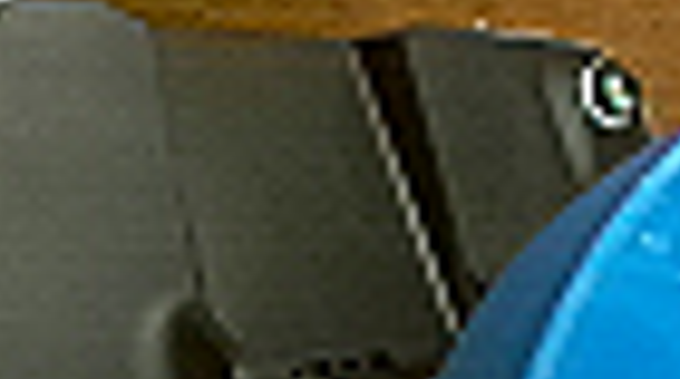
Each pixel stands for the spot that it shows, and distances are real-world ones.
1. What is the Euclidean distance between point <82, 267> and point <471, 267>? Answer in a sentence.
The actual distance between point <82, 267> and point <471, 267> is close to 26.1 centimetres.
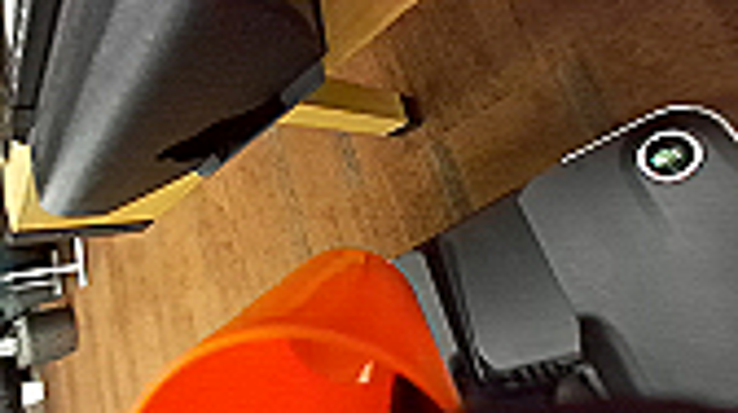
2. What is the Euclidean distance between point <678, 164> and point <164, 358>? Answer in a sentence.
The actual distance between point <678, 164> and point <164, 358> is close to 244.9 centimetres.
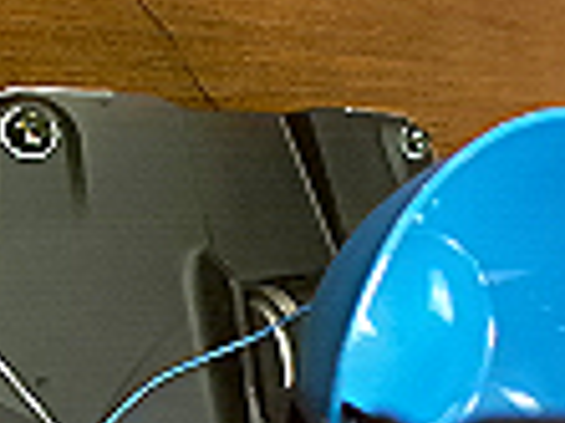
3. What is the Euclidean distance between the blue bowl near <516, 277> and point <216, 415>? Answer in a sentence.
The actual distance between the blue bowl near <516, 277> and point <216, 415> is close to 32.5 centimetres.
